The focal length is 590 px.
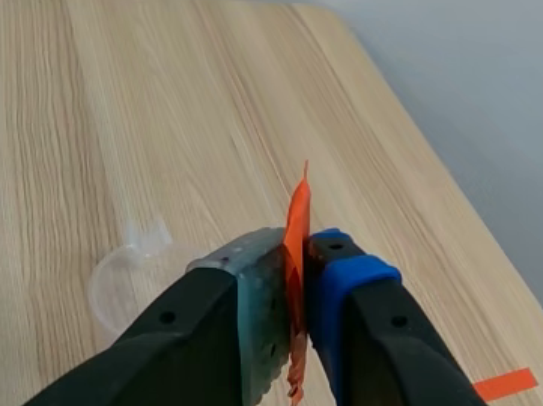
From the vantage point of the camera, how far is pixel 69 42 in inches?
29.37

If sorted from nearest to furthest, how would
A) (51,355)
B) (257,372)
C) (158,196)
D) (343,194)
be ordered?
1. (257,372)
2. (51,355)
3. (158,196)
4. (343,194)

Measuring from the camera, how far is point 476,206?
109.9 cm

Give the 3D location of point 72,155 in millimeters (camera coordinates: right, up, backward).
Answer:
(-193, 46, -617)

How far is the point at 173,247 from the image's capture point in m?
0.559

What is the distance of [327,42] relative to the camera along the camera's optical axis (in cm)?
87.0

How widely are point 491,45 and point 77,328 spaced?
2.388ft

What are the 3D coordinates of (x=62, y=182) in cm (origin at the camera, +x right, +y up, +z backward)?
(-19.5, 1.8, -59.0)

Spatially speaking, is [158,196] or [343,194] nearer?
[158,196]

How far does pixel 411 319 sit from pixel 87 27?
2.504 ft

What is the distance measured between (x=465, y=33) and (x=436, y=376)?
0.916m

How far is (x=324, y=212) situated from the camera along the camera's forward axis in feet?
2.058

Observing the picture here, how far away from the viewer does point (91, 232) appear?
0.555 metres

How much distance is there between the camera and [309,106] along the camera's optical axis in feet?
2.475

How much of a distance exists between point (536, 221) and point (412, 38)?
434 mm

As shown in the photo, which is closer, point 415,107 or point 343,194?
point 343,194

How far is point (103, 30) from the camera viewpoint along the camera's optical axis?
0.775 metres

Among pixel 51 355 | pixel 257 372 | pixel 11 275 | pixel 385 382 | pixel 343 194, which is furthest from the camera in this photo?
pixel 343 194

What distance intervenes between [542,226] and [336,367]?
3.594 ft

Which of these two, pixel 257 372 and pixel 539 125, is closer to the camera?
pixel 257 372

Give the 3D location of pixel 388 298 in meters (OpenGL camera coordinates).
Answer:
(0.019, -0.016, -0.095)

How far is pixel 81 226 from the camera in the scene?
558 mm

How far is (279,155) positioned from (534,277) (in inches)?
29.70
